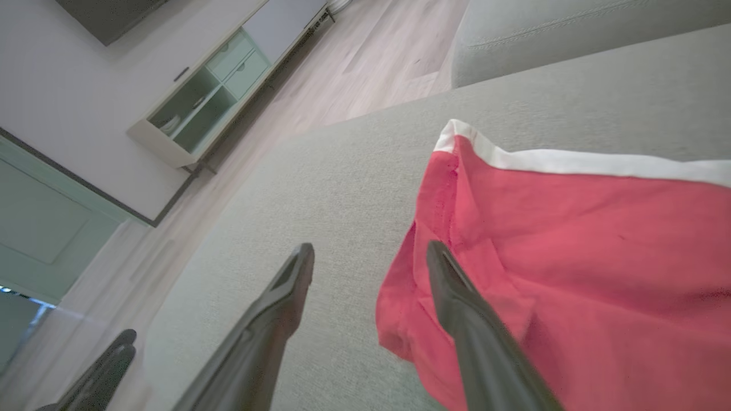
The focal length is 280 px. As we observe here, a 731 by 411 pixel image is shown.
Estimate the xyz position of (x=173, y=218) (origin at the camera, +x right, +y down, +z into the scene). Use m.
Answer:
(-1.337, -0.070, 1.940)

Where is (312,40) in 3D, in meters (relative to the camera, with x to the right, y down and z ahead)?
(-0.524, -1.853, 2.743)

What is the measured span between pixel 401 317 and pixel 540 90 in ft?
0.876

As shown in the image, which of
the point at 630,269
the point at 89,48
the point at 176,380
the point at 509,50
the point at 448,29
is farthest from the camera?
the point at 89,48

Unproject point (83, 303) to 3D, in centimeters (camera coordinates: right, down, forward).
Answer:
(-196.8, 52.7, 187.9)

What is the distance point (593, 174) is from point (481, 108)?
184 mm

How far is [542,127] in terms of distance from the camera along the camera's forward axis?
0.236 m

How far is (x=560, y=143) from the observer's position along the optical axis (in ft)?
0.711

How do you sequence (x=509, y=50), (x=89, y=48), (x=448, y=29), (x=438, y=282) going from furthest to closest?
(x=89, y=48) → (x=448, y=29) → (x=509, y=50) → (x=438, y=282)

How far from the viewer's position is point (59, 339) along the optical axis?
1807mm

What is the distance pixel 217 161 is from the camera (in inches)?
84.48

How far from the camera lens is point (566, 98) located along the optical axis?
0.244 meters

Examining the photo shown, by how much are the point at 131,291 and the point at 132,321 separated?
12.29 inches

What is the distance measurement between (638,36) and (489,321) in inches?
20.49

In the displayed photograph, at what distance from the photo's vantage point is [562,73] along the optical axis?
269 millimetres

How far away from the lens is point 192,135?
1.948 metres

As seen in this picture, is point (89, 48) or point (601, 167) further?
point (89, 48)

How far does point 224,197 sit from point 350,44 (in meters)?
1.423

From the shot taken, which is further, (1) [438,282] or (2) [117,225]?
(2) [117,225]

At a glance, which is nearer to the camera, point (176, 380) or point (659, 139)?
point (659, 139)

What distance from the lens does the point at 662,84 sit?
0.664 ft

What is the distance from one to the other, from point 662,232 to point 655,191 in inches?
0.84

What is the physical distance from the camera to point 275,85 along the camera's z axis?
98.27 inches
